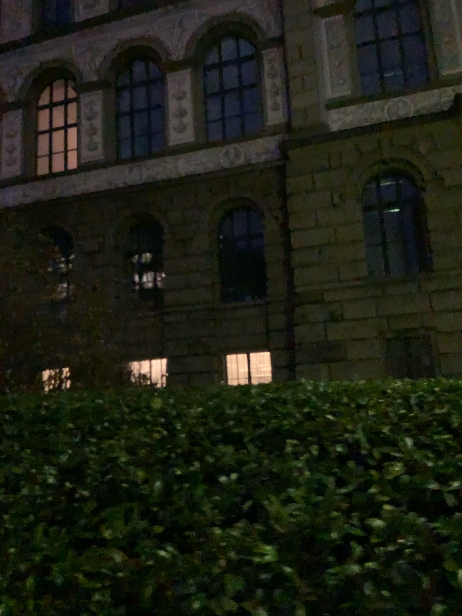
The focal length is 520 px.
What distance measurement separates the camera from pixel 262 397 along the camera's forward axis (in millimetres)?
2271

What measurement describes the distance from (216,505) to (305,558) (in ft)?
1.05

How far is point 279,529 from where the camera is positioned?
1.38 meters

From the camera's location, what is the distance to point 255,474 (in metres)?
1.67

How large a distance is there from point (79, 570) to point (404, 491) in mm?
928

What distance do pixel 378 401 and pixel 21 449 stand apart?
4.58ft

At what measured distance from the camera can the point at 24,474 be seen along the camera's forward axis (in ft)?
5.98

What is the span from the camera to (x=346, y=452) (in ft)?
5.81

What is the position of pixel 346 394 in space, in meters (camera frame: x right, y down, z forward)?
(0.48, 0.39, 2.15)

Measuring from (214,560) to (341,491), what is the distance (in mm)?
413

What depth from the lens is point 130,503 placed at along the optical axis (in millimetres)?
1645

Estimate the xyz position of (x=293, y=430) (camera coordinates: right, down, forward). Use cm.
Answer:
(23, 48, 190)

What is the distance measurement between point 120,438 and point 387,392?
3.56 ft

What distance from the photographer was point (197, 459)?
1778 millimetres

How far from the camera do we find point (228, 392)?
8.00ft

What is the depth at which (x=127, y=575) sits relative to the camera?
138 cm

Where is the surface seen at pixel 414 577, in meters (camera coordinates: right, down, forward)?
(0.43, 0.65, 1.22)
